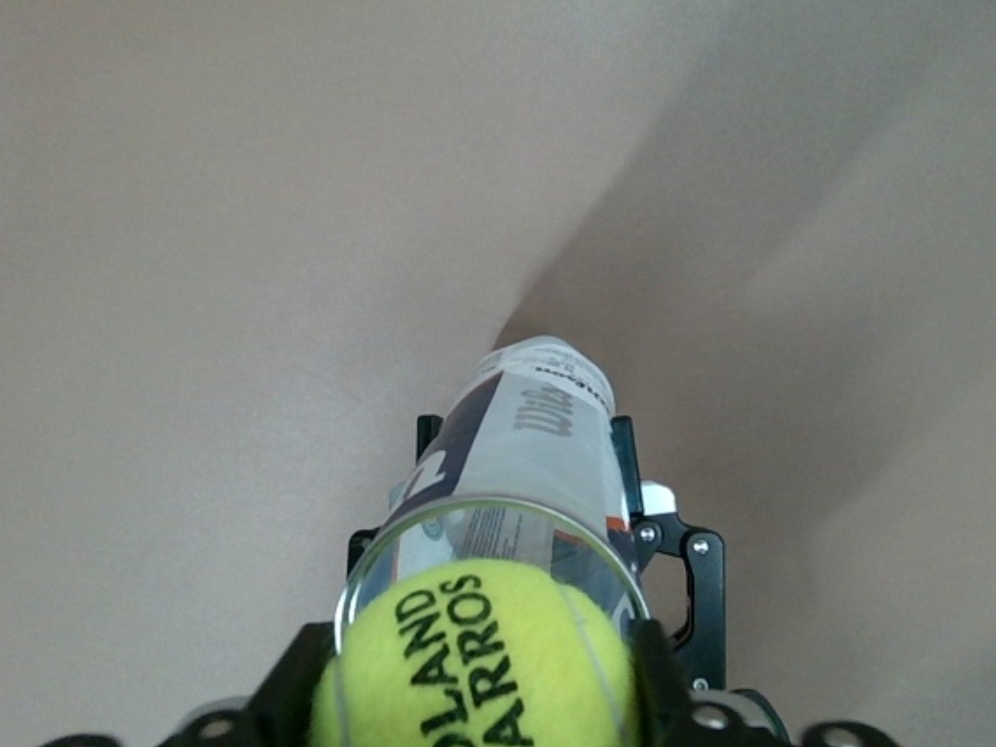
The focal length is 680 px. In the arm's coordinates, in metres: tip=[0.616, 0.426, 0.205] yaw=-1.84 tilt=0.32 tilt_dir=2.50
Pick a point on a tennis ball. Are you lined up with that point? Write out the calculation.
Tennis ball: pixel (477, 693)
Spot straight below the gripper: (547, 357)
Error right in the picture ~ 0.006 m (measured in the arm's xy plane; from this camera angle, the point appears left of the landing spot)
Error up in the picture ~ 0.026 m (measured in the arm's xy plane; from this camera angle, the point appears below the landing spot)
Picture right, in the arm's axes = (cos(yaw), sin(yaw)) = (cos(-1.84), sin(-1.84)) = (-0.266, -0.964)
Picture up, in the arm's axes = (-sin(yaw), cos(yaw)) = (0.964, -0.266)
Move = error right * picture right + error up * picture up = 0.006 * (-0.266, -0.964) + 0.026 * (0.964, -0.266) = (0.023, -0.013) m
Goal = tip + move = (0.616, 0.426) + (0.023, -0.013) = (0.639, 0.413) m
Length of the move = sqrt(0.023**2 + (-0.013)**2) = 0.026 m
Lined up (within 0.02 m)? 0.026 >= 0.02, so no
